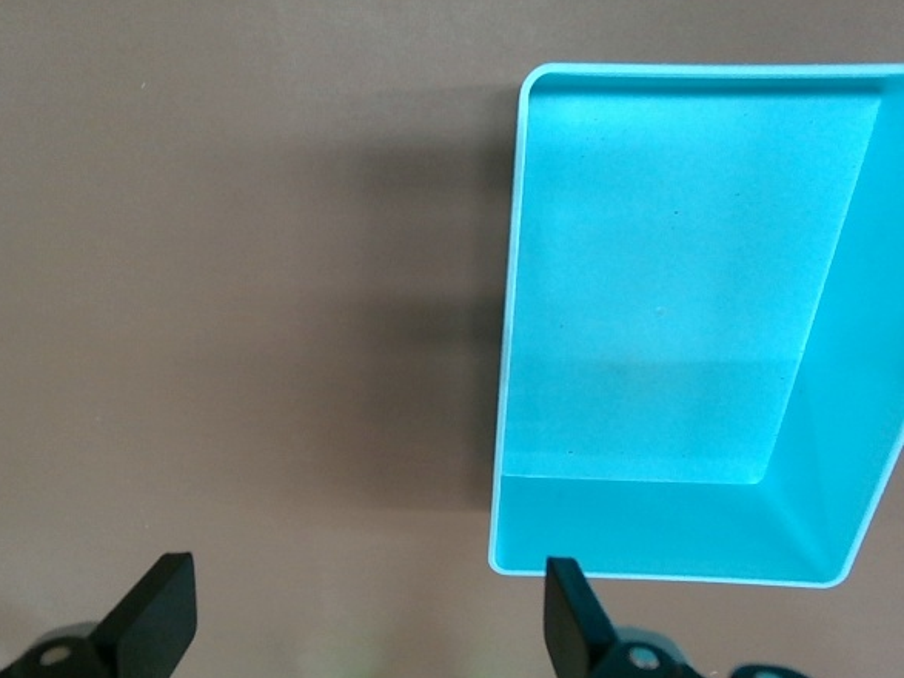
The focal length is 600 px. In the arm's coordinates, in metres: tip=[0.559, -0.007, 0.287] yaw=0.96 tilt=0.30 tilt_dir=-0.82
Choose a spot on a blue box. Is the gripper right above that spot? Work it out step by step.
Blue box: pixel (843, 463)
Spot straight below the gripper: (421, 275)
Error right in the image ≈ 0.286 m
Error up in the image ≈ -0.106 m
Image right, in the arm's axes = (cos(yaw), sin(yaw)) = (cos(0.96), sin(0.96)) = (0.574, 0.819)
Image up, in the arm's axes = (-sin(yaw), cos(yaw)) = (-0.819, 0.574)
Move = error right * image right + error up * image up = 0.286 * (0.574, 0.819) + (-0.106) * (-0.819, 0.574) = (0.251, 0.173) m
Target = tip + move = (0.559, -0.007) + (0.251, 0.173) = (0.810, 0.166) m
Length of the move = sqrt(0.251^2 + 0.173^2) = 0.305 m
Lined up (within 0.02 m)? 0.305 >= 0.02, so no
